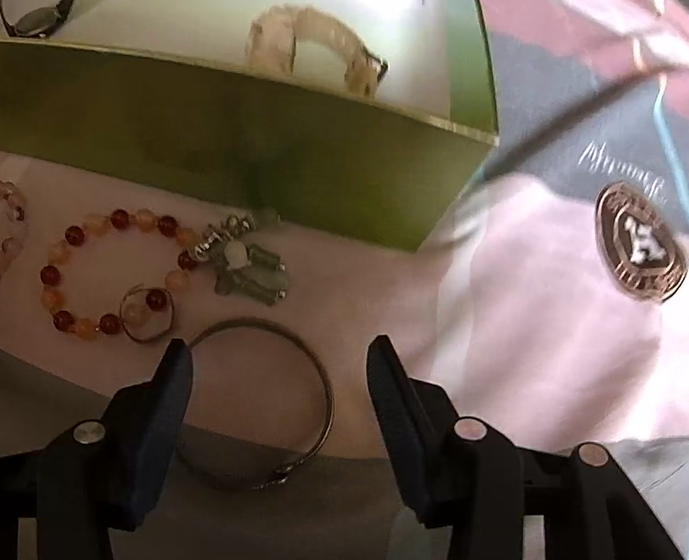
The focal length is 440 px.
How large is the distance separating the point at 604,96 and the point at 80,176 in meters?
0.35

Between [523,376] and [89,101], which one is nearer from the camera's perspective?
[89,101]

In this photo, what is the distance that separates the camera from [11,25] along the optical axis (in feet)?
0.60

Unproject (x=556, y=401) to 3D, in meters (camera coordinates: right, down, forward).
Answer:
(0.093, 0.054, 0.168)

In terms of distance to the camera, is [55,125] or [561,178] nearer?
[55,125]

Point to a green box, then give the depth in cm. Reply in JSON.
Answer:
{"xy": [184, 132], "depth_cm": 12.9}

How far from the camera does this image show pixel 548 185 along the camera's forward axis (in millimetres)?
209

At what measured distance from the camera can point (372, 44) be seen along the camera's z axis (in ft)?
0.74

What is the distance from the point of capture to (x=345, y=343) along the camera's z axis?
0.16 metres

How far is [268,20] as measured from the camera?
161mm

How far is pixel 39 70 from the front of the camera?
0.10m

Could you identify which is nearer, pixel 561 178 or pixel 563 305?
pixel 563 305

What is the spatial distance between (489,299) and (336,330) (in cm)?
6.8

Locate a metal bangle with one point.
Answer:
[260, 403]

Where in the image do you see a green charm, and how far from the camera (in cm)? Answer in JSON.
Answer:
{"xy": [250, 265], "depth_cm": 15.8}

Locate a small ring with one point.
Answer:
[147, 314]

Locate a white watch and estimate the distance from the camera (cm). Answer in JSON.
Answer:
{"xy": [319, 34], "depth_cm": 19.6}

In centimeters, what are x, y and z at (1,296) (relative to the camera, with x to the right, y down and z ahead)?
(-13.2, 1.0, 13.1)

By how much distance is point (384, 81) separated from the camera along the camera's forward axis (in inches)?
8.46

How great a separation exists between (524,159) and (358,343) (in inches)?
5.10

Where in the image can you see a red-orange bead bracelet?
[113,273]

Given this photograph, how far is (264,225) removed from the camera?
0.17 metres

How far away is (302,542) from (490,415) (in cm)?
8.4
